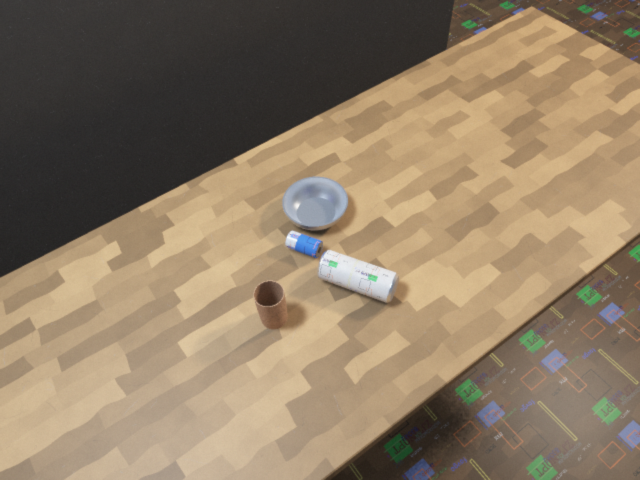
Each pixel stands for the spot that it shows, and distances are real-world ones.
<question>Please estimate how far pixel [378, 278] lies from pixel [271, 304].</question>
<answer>7 in</answer>
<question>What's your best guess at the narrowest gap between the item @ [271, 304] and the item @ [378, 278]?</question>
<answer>3 in</answer>
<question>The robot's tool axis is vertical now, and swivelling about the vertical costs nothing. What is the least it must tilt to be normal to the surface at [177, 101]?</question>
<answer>90°</answer>
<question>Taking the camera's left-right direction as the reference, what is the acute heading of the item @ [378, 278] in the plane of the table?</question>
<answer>24°</answer>
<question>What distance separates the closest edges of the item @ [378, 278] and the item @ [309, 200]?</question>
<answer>2 in</answer>
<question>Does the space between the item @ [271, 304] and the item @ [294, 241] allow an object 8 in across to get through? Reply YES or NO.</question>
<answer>NO</answer>
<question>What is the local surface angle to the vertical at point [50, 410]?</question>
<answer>90°</answer>
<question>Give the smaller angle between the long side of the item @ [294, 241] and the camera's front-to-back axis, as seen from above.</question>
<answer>62°</answer>
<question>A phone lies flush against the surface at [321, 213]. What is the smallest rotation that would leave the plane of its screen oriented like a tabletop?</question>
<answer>0°</answer>
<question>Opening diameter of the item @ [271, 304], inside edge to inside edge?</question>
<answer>2 in</answer>
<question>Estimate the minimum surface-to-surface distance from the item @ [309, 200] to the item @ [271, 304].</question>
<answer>6 in</answer>
